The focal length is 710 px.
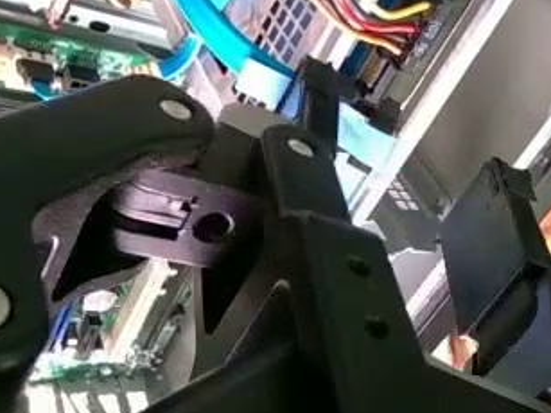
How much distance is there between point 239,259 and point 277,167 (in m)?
0.015

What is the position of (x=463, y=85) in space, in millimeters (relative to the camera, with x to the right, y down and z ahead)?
(80, -52, 295)

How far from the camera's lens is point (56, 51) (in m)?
0.322

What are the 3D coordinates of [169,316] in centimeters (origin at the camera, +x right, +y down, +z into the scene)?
(-6.7, 7.1, 47.3)

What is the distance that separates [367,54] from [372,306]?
0.139m

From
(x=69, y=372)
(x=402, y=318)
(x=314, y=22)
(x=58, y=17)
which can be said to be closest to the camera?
(x=402, y=318)

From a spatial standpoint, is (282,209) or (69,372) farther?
(69,372)

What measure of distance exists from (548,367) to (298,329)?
0.039 meters

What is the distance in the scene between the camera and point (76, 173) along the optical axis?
0.281ft

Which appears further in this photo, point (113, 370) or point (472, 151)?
point (113, 370)

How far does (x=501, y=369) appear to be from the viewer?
4.31 inches

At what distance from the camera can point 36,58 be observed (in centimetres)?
31.7

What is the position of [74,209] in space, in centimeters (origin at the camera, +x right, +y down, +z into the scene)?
(-2.3, 0.0, 8.6)

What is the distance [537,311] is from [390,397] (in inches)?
1.91

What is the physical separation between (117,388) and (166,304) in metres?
0.079

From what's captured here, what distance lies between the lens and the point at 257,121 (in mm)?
120

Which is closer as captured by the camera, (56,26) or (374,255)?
(374,255)

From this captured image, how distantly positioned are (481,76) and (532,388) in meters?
0.208

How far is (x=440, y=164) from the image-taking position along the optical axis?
0.303 meters

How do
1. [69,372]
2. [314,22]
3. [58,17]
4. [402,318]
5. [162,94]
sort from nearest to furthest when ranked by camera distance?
[402,318]
[162,94]
[314,22]
[58,17]
[69,372]

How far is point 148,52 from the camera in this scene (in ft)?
1.126

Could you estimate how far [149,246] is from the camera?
105 millimetres

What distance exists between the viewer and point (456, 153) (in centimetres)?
29.4
